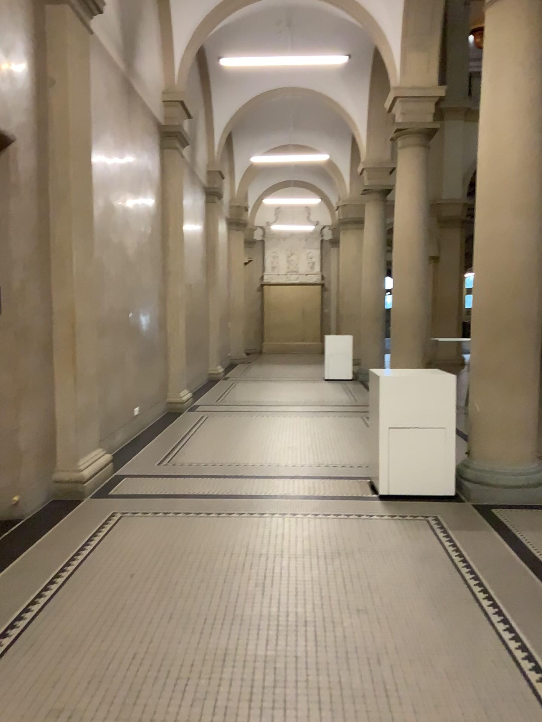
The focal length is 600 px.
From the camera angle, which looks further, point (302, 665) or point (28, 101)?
point (28, 101)

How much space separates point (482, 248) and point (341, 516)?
2372mm

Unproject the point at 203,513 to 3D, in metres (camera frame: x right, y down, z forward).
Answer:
(-0.51, 1.14, 4.42)

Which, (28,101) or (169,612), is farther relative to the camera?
(28,101)

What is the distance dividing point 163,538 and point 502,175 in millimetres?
3680

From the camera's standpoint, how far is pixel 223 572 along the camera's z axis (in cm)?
344

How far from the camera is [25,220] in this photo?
170 inches

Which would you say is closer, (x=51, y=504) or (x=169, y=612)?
(x=169, y=612)

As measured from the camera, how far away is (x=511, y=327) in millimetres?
4738

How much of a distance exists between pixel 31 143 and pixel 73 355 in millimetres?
1636

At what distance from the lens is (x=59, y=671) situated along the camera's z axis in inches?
98.6

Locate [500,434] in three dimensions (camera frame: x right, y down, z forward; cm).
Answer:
(182, 61, 481)

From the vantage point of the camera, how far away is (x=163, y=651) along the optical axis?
2.65 meters

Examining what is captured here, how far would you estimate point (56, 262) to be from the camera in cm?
489

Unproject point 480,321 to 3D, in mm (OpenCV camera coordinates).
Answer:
(1676, -302, 4840)

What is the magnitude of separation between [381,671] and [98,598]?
1507 mm

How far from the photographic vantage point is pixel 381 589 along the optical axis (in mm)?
3230

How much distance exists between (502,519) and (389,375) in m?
1.35

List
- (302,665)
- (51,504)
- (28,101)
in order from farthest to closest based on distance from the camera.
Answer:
(51,504) → (28,101) → (302,665)

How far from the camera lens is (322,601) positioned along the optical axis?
10.2ft

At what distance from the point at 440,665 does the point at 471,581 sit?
880 millimetres

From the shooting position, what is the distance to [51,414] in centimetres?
473

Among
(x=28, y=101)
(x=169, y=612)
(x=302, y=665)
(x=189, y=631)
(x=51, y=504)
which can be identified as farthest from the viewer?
(x=51, y=504)
